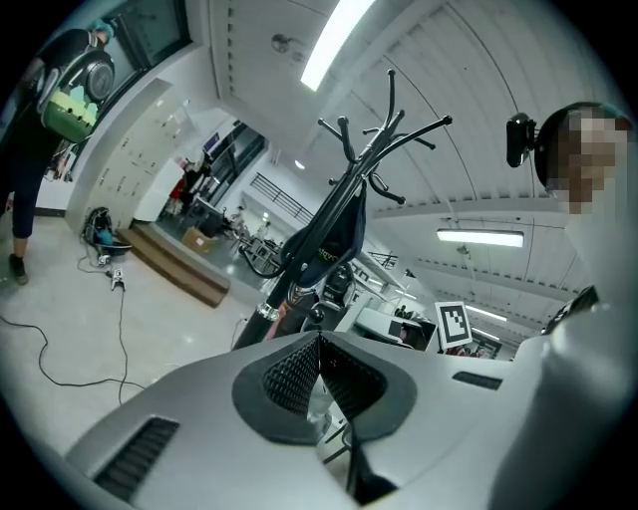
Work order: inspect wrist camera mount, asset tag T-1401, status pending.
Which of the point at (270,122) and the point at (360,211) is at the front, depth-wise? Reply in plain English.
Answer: The point at (360,211), I think.
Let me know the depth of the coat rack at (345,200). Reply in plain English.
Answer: Estimated at 1.1 feet.
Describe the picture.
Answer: A tilted fisheye view of a bright indoor workspace shows a dark coat rack with a cap on it beyond the gripper, a person with a blurred face on the right, another person on the left, and cables on the pale floor.
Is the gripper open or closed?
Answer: The two black textured fingers appear to meet at their tips, so the gripper looks closed.
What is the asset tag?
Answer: The asset tag is T-1401.
